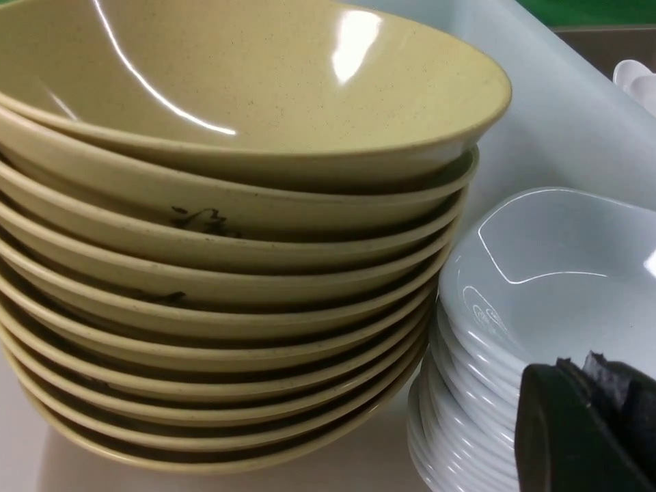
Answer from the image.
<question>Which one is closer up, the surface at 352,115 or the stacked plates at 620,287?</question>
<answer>The stacked plates at 620,287</answer>
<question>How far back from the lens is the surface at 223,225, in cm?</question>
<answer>19.5 centimetres</answer>
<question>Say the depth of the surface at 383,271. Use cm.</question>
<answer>22.3 centimetres</answer>
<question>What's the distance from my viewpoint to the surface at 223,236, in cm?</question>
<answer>19.9 centimetres</answer>
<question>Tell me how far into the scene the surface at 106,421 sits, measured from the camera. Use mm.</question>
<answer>242 millimetres</answer>
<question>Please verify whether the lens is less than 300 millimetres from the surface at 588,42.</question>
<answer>No</answer>
